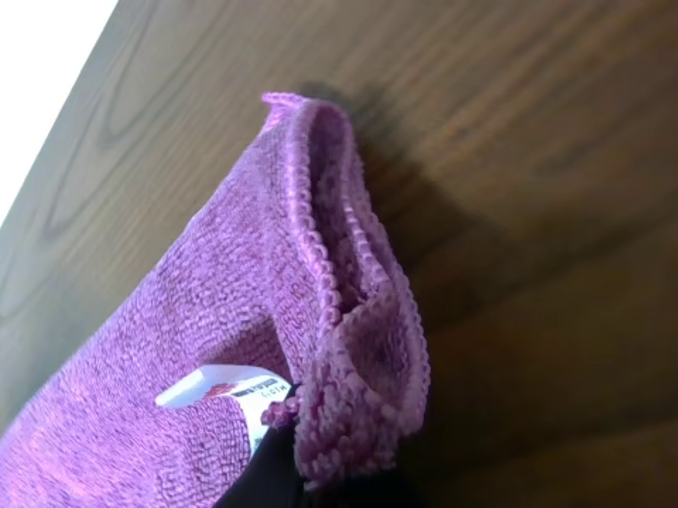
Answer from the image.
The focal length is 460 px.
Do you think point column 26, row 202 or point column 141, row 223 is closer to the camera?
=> point column 141, row 223
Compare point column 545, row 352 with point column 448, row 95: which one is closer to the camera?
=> point column 545, row 352
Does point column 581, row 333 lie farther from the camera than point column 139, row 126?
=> Nope
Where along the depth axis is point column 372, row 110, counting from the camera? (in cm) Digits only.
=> 11.3
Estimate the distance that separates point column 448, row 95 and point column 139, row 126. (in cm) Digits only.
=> 17.0
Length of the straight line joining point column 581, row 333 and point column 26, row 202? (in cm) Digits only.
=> 39.7
